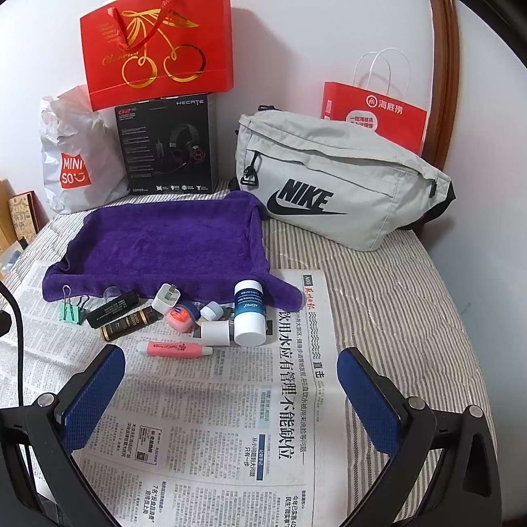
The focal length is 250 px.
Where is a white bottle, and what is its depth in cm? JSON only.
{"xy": [250, 324], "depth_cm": 26.6}
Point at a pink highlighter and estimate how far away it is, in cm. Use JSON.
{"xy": [180, 350], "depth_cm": 26.7}
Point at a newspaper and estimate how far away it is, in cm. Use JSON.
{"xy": [236, 436], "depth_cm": 20.7}
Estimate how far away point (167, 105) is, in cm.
40.6
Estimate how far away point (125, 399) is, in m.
0.229
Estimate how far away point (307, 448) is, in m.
0.193
